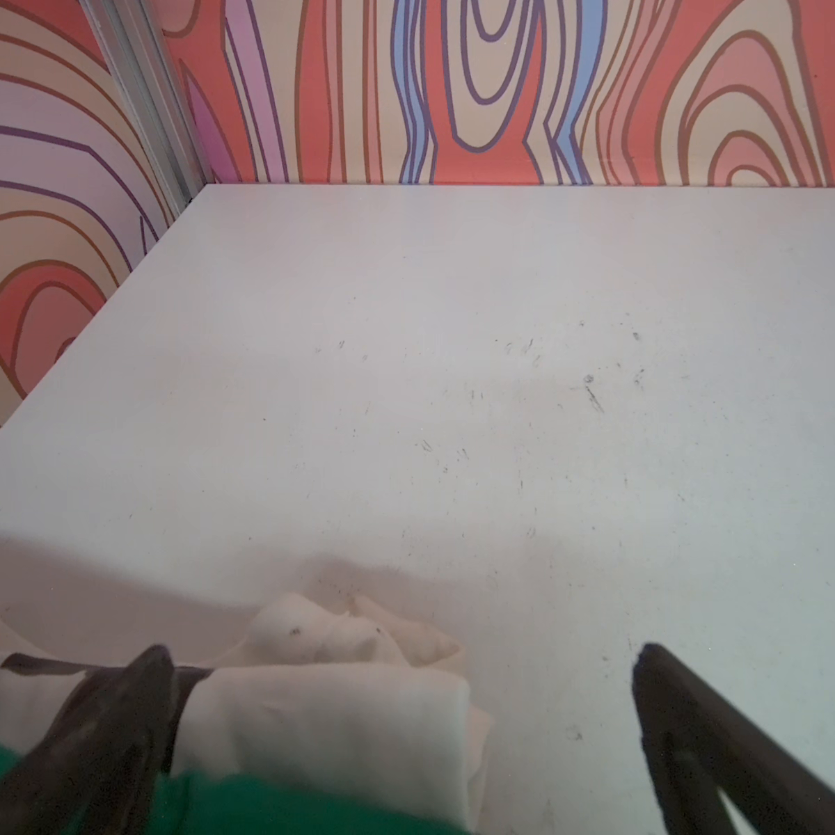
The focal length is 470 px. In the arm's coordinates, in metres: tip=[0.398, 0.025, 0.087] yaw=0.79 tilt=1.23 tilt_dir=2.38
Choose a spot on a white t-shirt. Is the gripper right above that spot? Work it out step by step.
White t-shirt: pixel (325, 715)
Going straight down, the gripper lands at: (403, 700)
Gap right in the image ≈ -0.018 m
Gap up in the image ≈ -0.001 m
Image right, in the arm's axes = (cos(yaw), sin(yaw)) = (cos(0.79), sin(0.79)) = (0.704, 0.710)
Image up, in the arm's axes = (-sin(yaw), cos(yaw)) = (-0.710, 0.704)
Move = gap right × image right + gap up × image up = -0.018 × (0.704, 0.710) + (-0.001) × (-0.710, 0.704) = (-0.012, -0.013) m
Target = tip + move = (0.398, 0.025) + (-0.012, -0.013) = (0.386, 0.012) m
Length of the move = √((-0.012)² + (-0.013)²) = 0.018 m
Lined up (within 0.02 m)? 0.018 < 0.02, so yes
